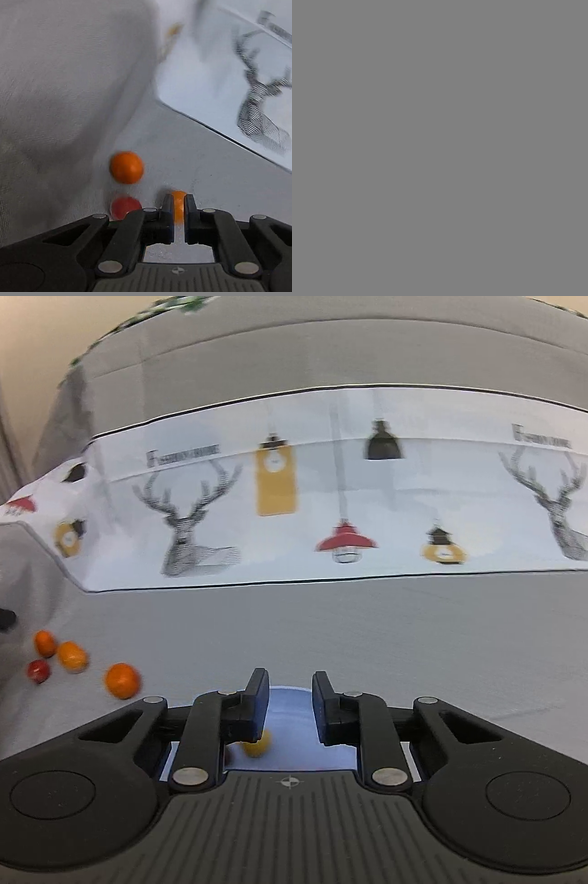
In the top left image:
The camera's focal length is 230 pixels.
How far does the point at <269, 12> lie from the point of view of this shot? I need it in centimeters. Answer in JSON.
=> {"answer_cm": 32.6}
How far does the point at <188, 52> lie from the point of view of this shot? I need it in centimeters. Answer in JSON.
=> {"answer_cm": 39.5}
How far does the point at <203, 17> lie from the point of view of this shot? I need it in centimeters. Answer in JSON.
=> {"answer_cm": 36.4}
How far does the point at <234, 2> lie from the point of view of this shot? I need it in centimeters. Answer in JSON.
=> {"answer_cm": 33.4}
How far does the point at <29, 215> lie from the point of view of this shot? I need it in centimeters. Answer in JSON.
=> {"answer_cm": 14.7}
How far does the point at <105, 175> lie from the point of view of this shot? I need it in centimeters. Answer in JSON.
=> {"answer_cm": 27.1}
